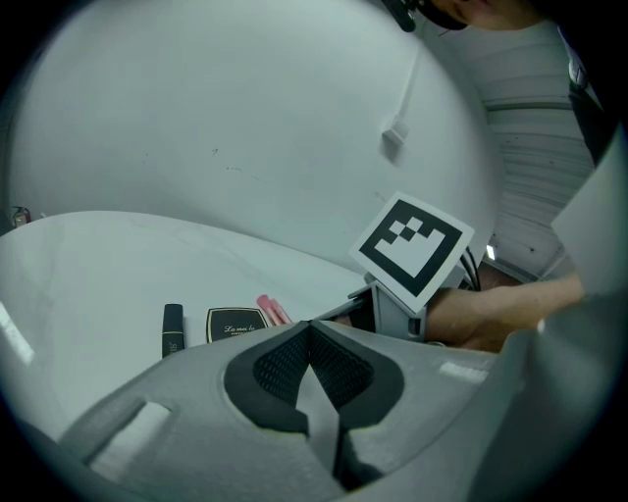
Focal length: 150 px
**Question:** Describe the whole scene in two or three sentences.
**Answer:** A fisheye camera looks past a grey gripper with black ridged fingers towards a white table against a plain pale wall. On the table are a black tube, a black case with gold trim and some pink tube-like items. On the right, a person's arm reaches in by a device with a black-and-white marker, and part of their face shows at the top.

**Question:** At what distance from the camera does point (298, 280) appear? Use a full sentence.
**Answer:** Point (298, 280) has a depth from the camera of 32.8 cm.

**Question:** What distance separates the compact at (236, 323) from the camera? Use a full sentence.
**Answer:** In camera coordinates, the compact at (236, 323) has a depth of 13.8 cm.

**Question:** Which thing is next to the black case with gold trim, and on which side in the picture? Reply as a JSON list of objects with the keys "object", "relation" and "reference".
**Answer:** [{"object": "black tube", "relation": "left of", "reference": "black case with gold trim"}, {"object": "pink tube-like items", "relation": "right of", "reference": "black case with gold trim"}]

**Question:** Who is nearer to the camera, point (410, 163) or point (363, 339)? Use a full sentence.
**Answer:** Measured from the camera, the closer of point (410, 163) and point (363, 339) is point (363, 339).

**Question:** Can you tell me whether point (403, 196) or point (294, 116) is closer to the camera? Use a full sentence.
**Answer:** Of point (403, 196) and point (294, 116), the one in front from the camera's view is point (403, 196).

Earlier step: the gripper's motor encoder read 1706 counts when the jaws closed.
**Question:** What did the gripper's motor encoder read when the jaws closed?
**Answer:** It read 1706 counts.

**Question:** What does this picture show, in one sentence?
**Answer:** A gripper's-eye view of a white table with a few cosmetic-looking items on it, and a person's arm beside a device carrying a black-and-white square marker.

